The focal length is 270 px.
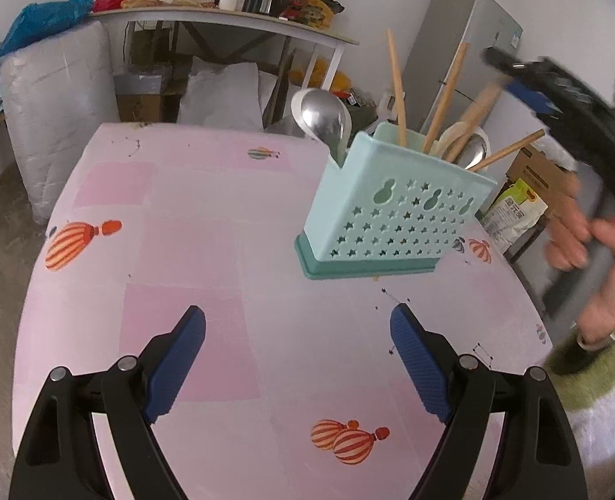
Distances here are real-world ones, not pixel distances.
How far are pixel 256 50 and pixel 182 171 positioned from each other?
1725mm

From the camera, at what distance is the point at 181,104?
3.594 feet

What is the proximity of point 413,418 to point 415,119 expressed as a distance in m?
2.123

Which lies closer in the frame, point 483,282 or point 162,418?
point 162,418

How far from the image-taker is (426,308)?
277 mm

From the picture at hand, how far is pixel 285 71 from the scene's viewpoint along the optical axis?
152.3 centimetres

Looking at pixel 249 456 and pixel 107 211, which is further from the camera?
pixel 107 211

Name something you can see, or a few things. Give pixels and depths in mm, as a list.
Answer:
- table [192, 240]: 240 mm
- metal spoon [324, 119]: 206 mm

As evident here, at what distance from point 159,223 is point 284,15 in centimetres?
137.5

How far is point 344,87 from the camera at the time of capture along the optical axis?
5.895 ft

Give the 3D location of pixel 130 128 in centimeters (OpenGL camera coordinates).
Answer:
(-29.6, 20.0, -34.7)

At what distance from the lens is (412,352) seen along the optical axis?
0.090 m

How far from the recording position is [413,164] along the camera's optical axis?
18.6cm

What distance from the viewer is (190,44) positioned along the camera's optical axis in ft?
4.501

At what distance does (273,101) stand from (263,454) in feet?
5.695

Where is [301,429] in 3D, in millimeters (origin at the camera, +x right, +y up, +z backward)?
(-3, -123, -156)

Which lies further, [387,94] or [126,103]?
[387,94]

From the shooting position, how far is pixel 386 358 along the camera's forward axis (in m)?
0.217
